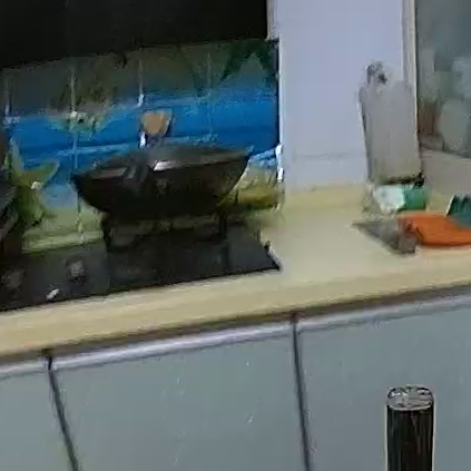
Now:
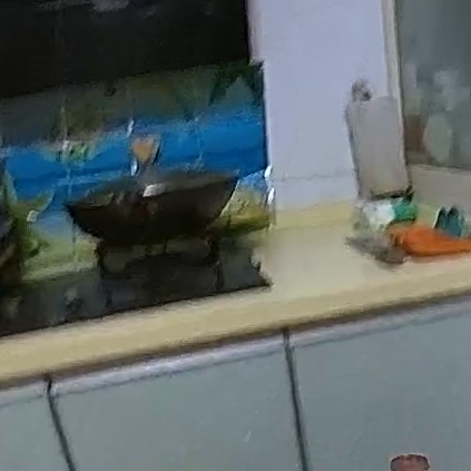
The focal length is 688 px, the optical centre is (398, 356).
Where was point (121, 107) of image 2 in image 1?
[132, 79]
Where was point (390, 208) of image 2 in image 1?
[400, 194]
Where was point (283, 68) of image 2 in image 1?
[298, 47]
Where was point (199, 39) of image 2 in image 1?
[215, 13]
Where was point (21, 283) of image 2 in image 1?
[23, 254]
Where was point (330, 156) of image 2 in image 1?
[341, 137]
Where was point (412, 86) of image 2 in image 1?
[429, 71]
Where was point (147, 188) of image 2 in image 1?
[157, 163]
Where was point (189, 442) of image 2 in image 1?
[191, 425]
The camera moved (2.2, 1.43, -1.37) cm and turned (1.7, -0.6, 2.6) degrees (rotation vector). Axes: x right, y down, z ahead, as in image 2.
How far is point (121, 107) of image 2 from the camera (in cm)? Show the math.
In image 1: (132, 79)
Lens distortion: too large to triangulate
Depth by eye: about 130.2 cm
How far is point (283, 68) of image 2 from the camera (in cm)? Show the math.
In image 1: (298, 47)
Lens distortion: too large to triangulate
Depth by eye: about 140.0 cm
